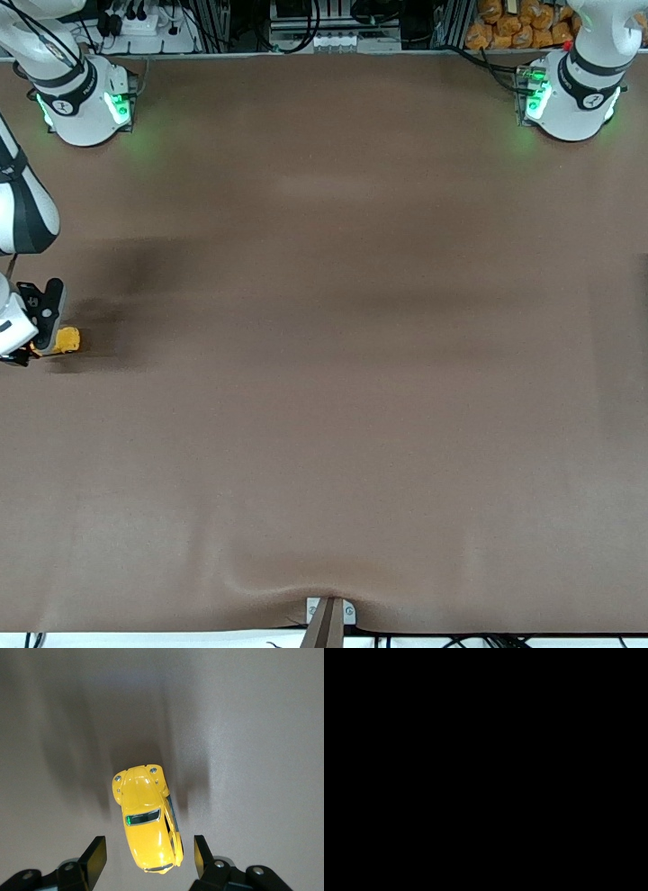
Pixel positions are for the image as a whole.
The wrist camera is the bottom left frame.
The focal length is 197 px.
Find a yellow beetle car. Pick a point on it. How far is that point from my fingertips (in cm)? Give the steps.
Where the fingertips would meet: pixel (150, 841), depth ≈ 16.4 cm
Yellow beetle car: pixel (148, 817), depth ≈ 14.5 cm
Ahead = object depth - fingertip depth = 14.5 - 16.4 = -1.9 cm
Right of the fingertips ≈ 0.0 cm
Down from the fingertips ≈ -2.4 cm
Straight-line distance = √(ahead² + right² + down²) = √((-1.9)² + 0.0² + (-2.4)²) = 3.1 cm
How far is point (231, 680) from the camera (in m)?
0.159
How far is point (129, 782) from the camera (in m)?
0.149
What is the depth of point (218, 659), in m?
0.155
